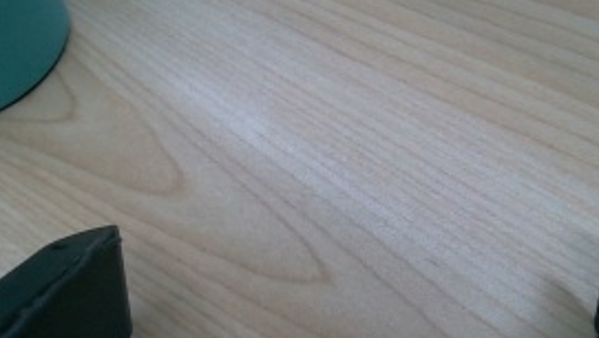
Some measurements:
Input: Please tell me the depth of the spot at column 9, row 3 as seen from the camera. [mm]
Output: 117 mm
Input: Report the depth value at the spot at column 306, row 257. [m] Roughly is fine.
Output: 0.10 m
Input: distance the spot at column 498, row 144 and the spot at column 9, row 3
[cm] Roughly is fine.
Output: 12 cm
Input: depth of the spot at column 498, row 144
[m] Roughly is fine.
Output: 0.12 m
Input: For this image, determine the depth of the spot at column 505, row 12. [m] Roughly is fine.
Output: 0.14 m
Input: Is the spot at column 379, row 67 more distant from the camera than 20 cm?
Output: no
